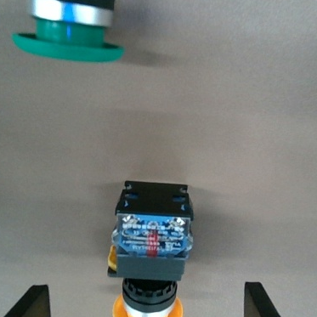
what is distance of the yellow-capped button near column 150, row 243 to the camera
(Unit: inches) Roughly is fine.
~6 inches

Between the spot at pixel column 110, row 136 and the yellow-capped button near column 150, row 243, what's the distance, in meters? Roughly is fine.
~0.05 meters

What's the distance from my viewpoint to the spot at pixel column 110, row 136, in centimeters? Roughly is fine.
~16 centimeters

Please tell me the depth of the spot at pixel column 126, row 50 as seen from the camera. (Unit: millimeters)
~140 millimeters

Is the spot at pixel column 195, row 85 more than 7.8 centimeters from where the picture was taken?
yes

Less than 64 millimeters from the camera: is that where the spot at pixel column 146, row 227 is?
no

